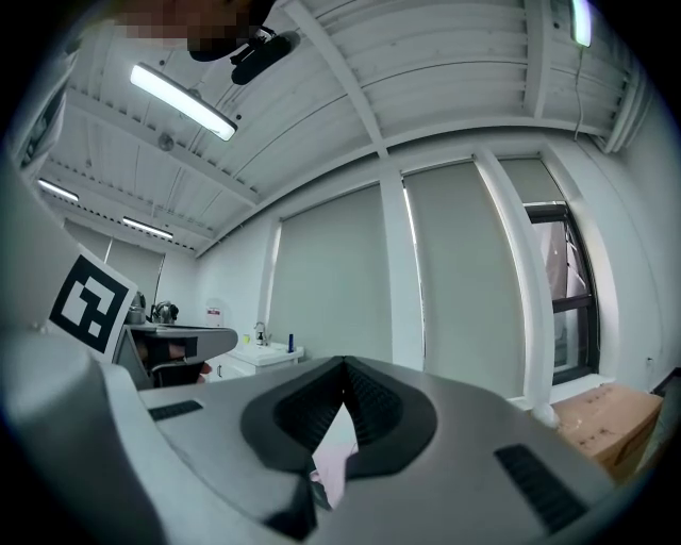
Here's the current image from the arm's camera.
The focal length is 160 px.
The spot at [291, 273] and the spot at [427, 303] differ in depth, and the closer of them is the spot at [427, 303].
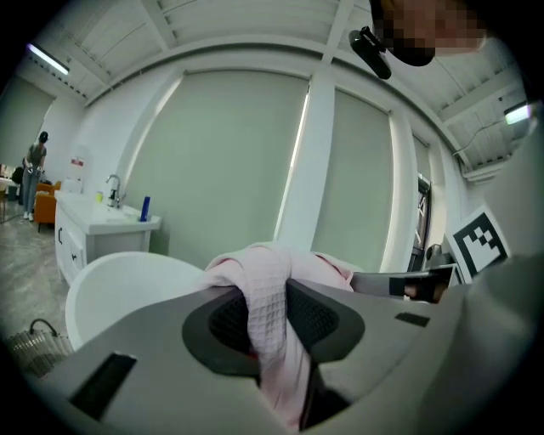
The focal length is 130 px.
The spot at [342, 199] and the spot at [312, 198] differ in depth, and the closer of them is the spot at [312, 198].
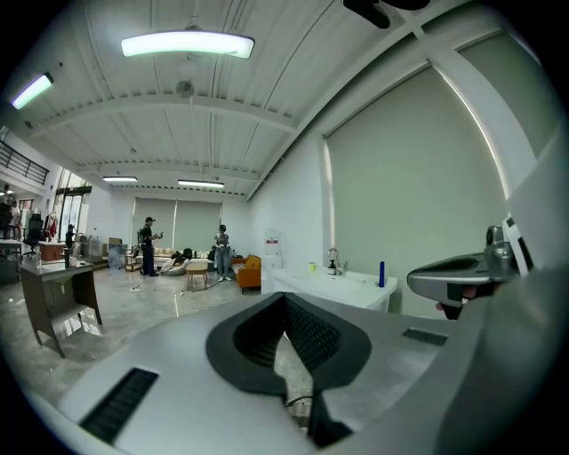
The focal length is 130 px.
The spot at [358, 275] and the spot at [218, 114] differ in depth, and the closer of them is the spot at [358, 275].
